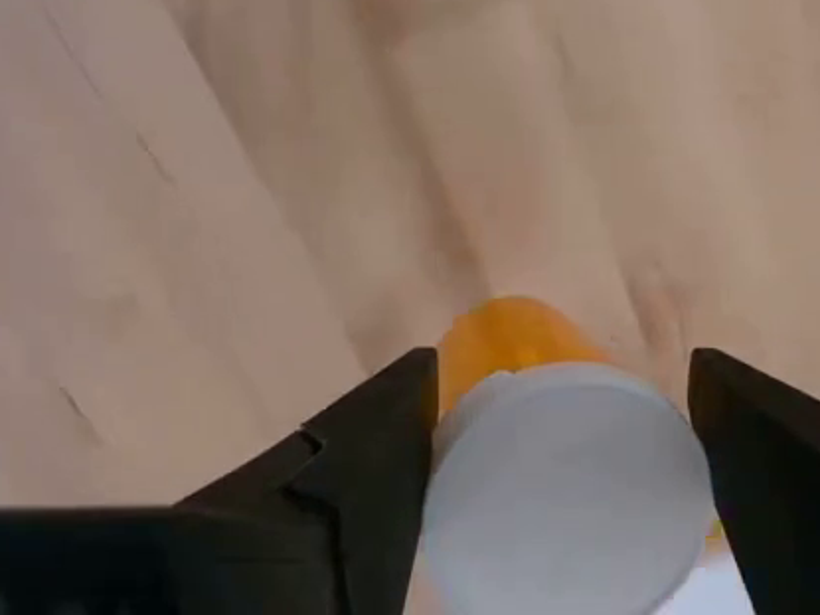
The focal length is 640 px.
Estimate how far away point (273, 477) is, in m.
0.06
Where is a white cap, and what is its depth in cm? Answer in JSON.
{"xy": [570, 497], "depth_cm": 9.1}
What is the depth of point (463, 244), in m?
0.20
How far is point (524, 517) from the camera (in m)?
0.09
